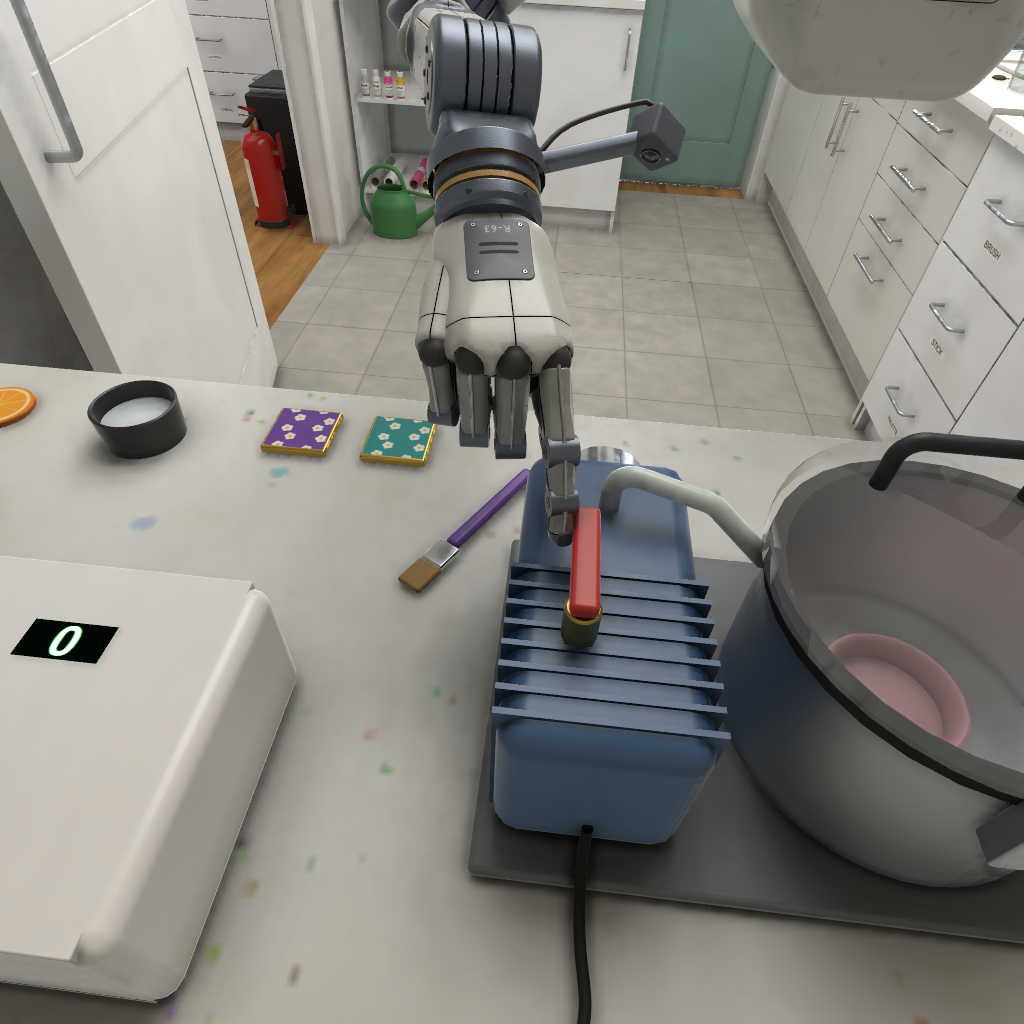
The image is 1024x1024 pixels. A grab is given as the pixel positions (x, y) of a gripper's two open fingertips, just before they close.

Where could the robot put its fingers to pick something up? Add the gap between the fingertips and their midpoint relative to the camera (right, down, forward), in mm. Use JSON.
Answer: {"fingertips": [[92, 448], [196, 416]], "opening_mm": 90, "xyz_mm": [-333, -73, 593]}

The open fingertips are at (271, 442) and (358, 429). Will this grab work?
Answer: No

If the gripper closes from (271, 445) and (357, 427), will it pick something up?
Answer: No

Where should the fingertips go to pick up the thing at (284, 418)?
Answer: [[261, 431], [347, 438]]

